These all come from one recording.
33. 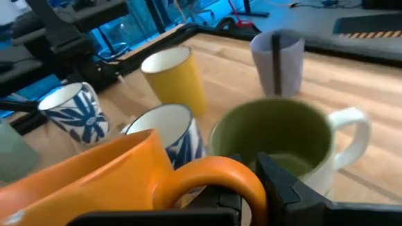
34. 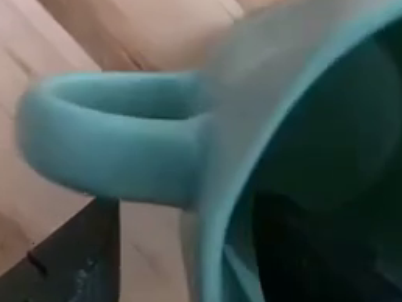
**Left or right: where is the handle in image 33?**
right

